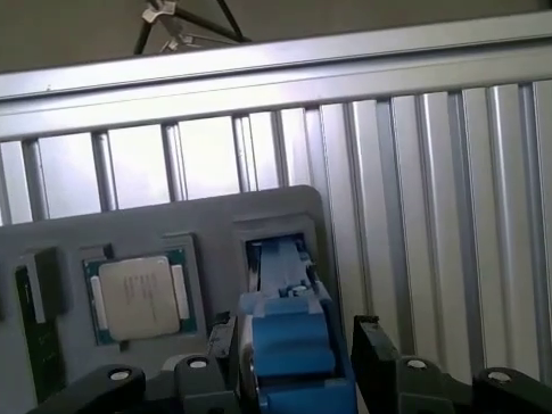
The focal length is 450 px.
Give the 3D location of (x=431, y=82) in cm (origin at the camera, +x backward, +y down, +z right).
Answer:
(-25.1, -6.9, 8.6)

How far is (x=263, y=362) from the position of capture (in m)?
0.12

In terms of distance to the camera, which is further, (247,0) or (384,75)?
(247,0)

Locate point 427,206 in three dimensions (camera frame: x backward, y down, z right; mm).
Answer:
(-256, 0, 85)

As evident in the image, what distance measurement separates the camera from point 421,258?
257 millimetres

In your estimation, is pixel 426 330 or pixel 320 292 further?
pixel 426 330

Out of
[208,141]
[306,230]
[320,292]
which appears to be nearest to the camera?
[320,292]

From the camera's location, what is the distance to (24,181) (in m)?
0.24

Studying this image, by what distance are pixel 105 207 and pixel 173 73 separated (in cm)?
8.3

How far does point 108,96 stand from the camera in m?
0.24

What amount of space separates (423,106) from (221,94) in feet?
0.37

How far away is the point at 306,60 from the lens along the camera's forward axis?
24.7 centimetres

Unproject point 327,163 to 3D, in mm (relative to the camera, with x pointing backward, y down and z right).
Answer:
(-252, -24, 28)

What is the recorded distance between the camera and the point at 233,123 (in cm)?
24.8

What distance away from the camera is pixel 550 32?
0.824 ft

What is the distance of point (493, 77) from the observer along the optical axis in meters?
0.25

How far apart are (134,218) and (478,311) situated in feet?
0.65

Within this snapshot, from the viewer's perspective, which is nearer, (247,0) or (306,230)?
(306,230)

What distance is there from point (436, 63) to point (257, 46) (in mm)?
100

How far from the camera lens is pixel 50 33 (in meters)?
1.03

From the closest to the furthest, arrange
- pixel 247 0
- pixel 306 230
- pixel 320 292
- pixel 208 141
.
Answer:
pixel 320 292 < pixel 306 230 < pixel 208 141 < pixel 247 0

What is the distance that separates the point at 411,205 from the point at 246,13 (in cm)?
91.5

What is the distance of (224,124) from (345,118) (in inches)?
2.63
